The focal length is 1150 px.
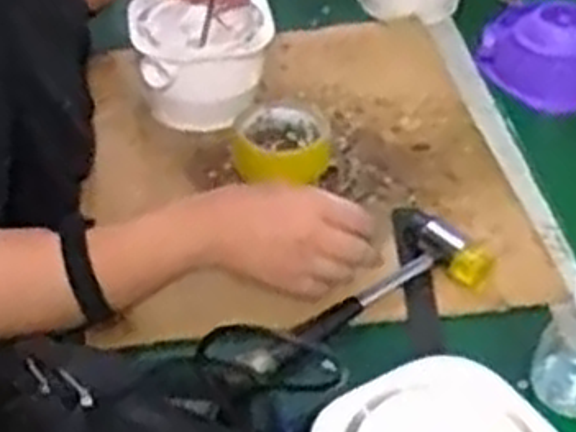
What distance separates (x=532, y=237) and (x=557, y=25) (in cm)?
28.1

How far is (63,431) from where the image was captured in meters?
0.749

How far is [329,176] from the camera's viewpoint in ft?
3.463

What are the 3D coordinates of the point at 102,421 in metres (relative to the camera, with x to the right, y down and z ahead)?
(-0.122, 0.134, 0.750)

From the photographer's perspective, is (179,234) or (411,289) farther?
(411,289)

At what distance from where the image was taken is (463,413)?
0.745 m

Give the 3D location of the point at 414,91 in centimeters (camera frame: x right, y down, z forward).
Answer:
(12.0, -12.2, 114.6)

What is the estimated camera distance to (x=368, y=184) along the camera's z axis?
104.5 cm

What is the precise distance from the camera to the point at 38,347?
85.6 centimetres

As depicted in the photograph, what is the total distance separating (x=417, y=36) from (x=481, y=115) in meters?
0.145

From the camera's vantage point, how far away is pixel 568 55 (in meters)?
1.172

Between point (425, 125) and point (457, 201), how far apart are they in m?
0.106

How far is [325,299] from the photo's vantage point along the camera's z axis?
918 millimetres

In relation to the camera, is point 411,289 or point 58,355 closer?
point 58,355

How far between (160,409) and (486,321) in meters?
0.303

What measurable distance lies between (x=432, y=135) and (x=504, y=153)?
7.0 centimetres

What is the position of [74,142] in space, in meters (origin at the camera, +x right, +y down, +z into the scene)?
(-0.235, -0.081, 1.251)

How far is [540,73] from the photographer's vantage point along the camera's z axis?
3.854 ft

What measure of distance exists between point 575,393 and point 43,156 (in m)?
0.676

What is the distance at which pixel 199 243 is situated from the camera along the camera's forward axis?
2.805 feet
